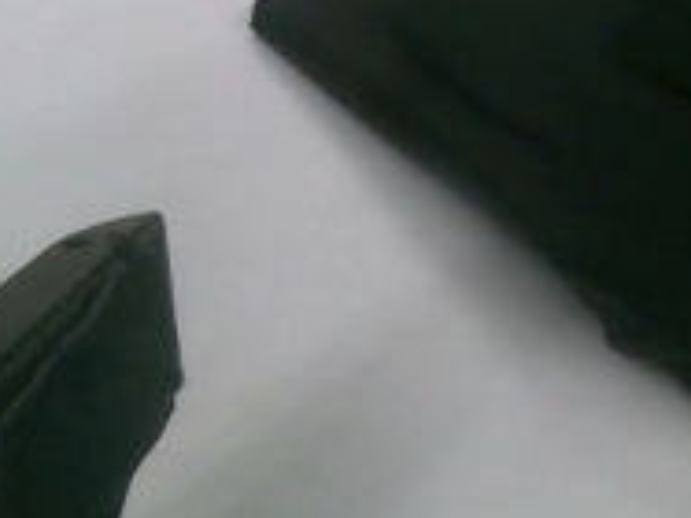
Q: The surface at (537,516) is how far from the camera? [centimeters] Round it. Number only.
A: 14
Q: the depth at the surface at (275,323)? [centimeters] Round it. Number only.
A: 16
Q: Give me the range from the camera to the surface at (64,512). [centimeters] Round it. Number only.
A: 8
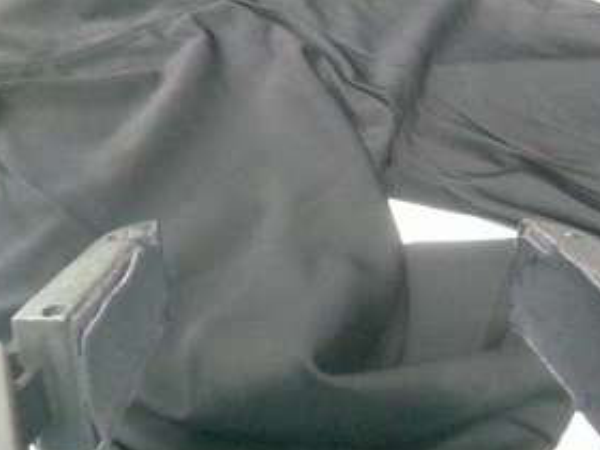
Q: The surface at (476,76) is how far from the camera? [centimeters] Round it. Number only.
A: 25
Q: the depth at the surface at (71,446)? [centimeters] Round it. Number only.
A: 7
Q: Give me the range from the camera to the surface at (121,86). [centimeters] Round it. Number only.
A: 21
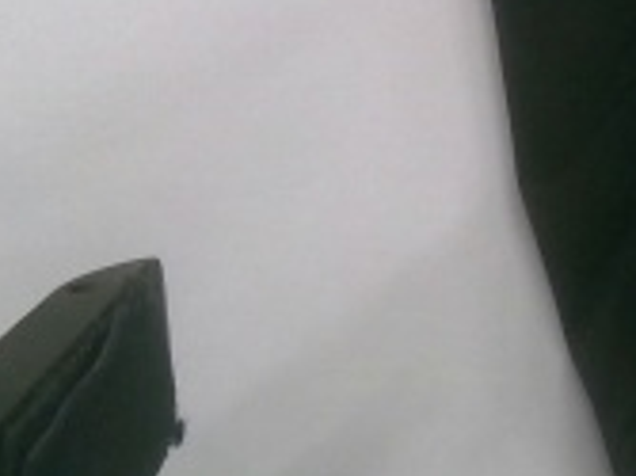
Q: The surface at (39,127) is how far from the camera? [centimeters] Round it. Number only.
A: 20
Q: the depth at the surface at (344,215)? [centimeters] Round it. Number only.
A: 19
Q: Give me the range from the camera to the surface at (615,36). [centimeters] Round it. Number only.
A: 20
